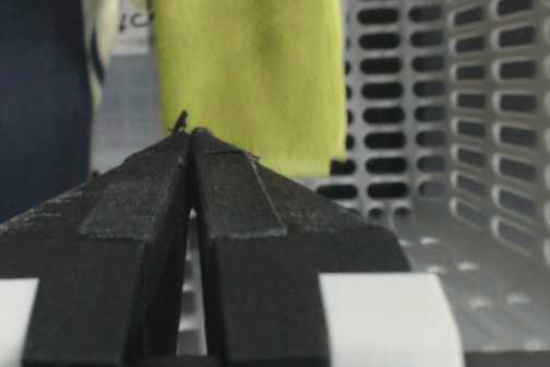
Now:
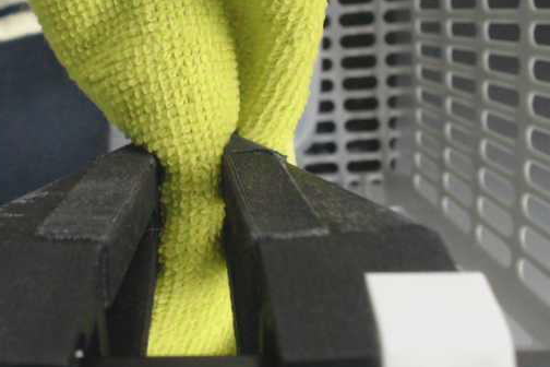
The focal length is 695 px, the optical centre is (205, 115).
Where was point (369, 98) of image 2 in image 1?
[393, 109]
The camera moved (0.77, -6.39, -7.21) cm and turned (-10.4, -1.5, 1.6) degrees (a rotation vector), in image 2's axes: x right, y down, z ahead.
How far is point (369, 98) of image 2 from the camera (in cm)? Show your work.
In image 1: (393, 109)
Lens distortion: small
Without the rotation = (393, 109) rotated by (10.4, 1.5, -1.6) degrees = (414, -25)
Disparity in y = -25 − 98 = -123 px
Pixels from centre = -25 − 115 = -140 px
Depth = (focal length × move down − pixels from centre × move ahead) ÷ disparity = (695 × (-6.39) − (-140) × (-7.21)) ÷ (-123) = (-4441.05 − 1009.4) ÷ (-123) = -5450.45 ÷ (-123) = 44.3 cm
